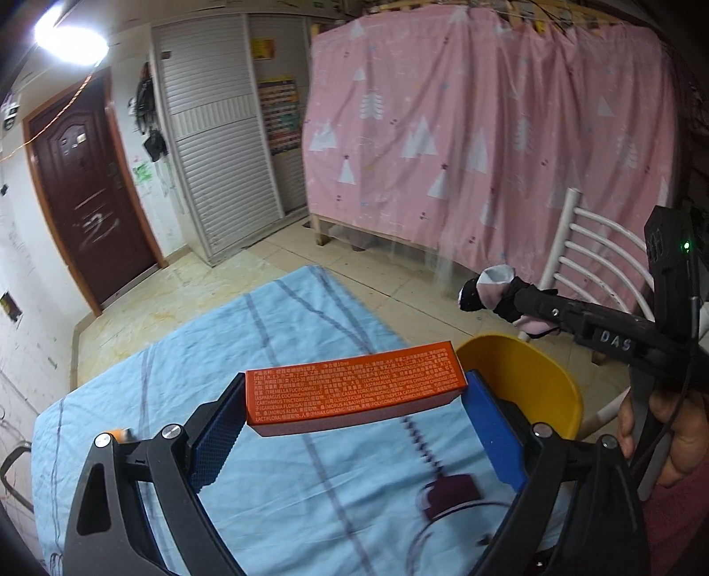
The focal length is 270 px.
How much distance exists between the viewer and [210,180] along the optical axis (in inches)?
63.36

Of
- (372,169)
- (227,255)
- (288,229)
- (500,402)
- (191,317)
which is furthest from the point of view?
(288,229)

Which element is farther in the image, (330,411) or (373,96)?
(373,96)

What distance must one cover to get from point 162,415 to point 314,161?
1654 mm

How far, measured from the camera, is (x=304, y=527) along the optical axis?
0.451ft

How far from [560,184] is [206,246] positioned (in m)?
2.220

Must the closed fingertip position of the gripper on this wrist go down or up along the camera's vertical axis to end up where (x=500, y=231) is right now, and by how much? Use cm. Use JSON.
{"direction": "up", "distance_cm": 34.2}

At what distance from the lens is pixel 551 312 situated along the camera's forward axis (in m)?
0.151

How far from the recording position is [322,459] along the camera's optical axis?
0.179 m

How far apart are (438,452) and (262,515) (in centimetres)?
13.9

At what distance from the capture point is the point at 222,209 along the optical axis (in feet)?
5.875

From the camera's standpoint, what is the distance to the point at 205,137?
142.1cm

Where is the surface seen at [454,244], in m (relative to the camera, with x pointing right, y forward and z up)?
(0.460, 1.200, 0.271)

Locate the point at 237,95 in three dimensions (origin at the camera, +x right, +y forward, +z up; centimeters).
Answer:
(-86.4, 141.8, 150.7)

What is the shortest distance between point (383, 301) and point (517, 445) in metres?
1.376

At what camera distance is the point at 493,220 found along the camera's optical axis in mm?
1040

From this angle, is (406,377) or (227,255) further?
(227,255)

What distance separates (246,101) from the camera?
149.4 cm

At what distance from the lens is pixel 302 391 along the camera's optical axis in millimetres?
99

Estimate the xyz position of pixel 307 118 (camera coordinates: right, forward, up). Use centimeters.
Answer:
(-31.0, 142.2, 116.3)

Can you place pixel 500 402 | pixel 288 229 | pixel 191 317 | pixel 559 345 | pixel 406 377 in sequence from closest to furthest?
pixel 500 402 → pixel 406 377 → pixel 559 345 → pixel 191 317 → pixel 288 229

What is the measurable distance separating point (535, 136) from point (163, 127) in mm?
2084

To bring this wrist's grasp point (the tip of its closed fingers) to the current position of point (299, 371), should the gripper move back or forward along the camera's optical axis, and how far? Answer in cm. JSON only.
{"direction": "back", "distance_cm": 2.6}

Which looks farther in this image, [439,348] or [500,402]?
[439,348]

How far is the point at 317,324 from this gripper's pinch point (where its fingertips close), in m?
0.162

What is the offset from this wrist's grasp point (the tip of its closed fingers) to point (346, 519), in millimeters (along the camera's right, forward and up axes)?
(-6, 11, -112)

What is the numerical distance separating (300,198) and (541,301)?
2.462 m
